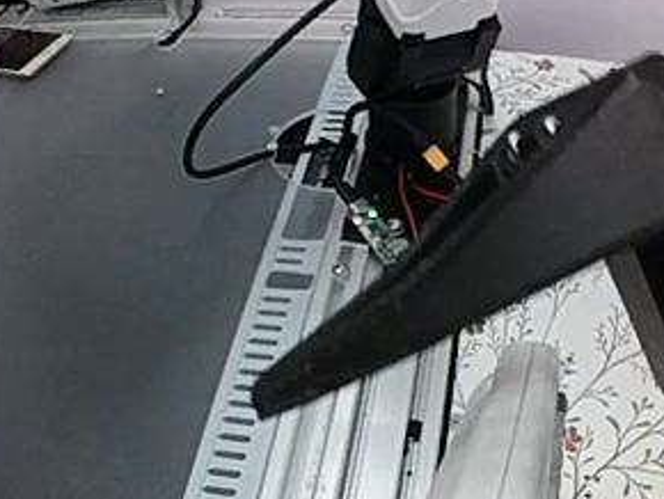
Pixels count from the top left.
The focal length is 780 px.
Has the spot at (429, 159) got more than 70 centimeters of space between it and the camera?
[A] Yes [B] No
[B] No
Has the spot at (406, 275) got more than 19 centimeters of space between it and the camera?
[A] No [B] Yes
[A] No
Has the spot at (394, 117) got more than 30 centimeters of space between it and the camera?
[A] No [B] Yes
[B] Yes
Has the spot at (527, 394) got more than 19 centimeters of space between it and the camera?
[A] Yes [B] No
[B] No
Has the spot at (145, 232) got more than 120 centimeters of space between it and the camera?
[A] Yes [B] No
[B] No
